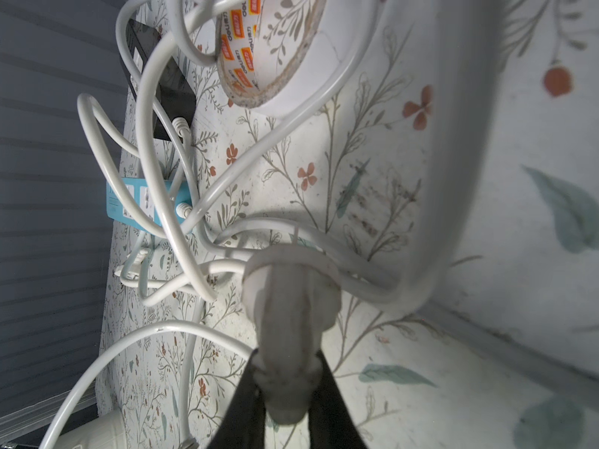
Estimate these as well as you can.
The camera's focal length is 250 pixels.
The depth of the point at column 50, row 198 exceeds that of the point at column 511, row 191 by 0.358 metres.
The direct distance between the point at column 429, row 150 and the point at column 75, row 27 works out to 0.500 metres.
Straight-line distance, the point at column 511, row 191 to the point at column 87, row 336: 0.927 metres.
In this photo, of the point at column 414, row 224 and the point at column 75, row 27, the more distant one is the point at column 75, row 27.
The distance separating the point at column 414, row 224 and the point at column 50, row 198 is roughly 0.603 metres.
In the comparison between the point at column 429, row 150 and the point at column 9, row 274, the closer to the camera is the point at column 429, row 150.
